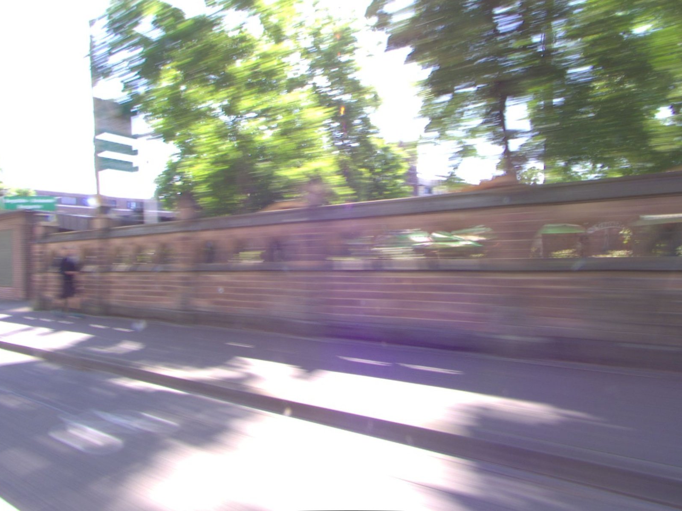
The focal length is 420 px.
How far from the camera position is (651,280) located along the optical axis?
483 centimetres

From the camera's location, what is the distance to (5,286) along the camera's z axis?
57.7ft

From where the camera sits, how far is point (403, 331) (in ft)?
21.3

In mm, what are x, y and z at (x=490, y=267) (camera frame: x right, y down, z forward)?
(2112, 165, 5872)

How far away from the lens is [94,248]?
11.5 meters

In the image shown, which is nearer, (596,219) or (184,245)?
(596,219)

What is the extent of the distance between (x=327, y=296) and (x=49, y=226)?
10895 millimetres

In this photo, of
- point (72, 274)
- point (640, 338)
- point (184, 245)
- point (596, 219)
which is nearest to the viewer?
point (640, 338)

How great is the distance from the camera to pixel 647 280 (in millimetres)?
4876

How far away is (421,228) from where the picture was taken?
21.1ft

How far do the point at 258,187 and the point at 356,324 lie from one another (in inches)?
262

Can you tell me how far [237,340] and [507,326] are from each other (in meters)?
4.54

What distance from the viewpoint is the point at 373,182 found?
31.6m

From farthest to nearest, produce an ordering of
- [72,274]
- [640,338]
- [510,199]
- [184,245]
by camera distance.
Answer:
[72,274] → [184,245] → [510,199] → [640,338]

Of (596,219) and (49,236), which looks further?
(49,236)

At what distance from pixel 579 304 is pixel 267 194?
873 centimetres

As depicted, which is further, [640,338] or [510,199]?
[510,199]

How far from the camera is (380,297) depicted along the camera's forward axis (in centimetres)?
677

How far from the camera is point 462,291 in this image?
6018mm

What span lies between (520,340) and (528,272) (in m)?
0.86

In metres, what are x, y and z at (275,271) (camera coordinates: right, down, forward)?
(-1.26, 0.30, 8.03)

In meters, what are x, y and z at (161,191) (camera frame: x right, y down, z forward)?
(-11.14, -3.84, 26.35)

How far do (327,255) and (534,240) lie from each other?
3.40 m
